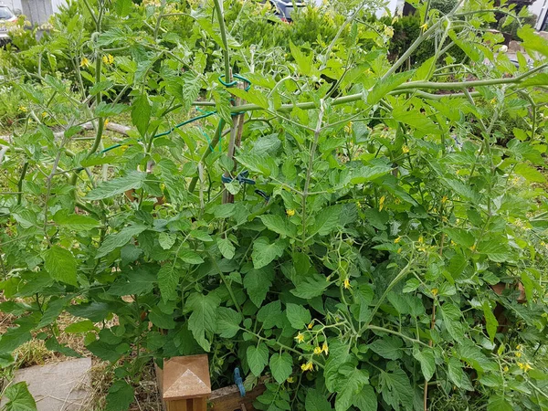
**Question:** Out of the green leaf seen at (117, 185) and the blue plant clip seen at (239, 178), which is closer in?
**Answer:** the green leaf

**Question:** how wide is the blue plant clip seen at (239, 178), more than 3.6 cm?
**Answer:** no

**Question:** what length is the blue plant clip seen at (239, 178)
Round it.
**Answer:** ~5 cm

